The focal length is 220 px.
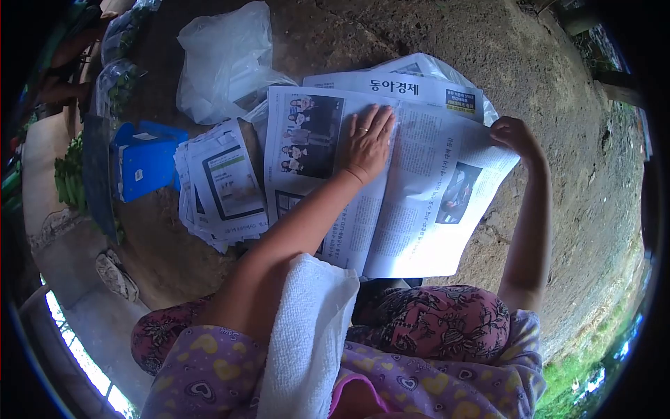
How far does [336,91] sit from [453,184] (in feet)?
0.98

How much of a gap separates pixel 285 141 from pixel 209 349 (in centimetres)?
39.7

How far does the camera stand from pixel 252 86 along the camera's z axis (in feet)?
1.27

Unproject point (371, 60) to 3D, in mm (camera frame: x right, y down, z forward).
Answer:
(87, -331, 384)

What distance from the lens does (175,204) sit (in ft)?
1.85

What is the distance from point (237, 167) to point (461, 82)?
1.830 ft

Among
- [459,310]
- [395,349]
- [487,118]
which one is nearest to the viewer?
[459,310]

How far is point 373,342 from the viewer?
10.19 inches

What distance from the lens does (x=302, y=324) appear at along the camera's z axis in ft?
0.56

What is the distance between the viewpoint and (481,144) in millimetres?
321

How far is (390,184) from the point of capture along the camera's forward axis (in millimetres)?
418

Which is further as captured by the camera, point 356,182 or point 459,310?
point 356,182

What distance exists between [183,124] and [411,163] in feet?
2.04

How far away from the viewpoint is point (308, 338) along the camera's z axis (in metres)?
0.16

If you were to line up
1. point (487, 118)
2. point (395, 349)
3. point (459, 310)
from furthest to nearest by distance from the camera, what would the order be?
point (487, 118)
point (395, 349)
point (459, 310)

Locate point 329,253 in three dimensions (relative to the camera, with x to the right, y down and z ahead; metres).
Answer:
(-0.005, 0.094, 0.465)

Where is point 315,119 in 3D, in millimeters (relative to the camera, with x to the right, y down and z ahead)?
(-33, -183, 404)

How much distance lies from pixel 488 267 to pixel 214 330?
2.222ft

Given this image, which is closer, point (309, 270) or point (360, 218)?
point (309, 270)

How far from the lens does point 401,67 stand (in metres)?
0.34

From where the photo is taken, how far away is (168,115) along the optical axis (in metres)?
0.50

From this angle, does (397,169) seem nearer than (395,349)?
No

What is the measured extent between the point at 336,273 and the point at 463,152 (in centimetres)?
31.5
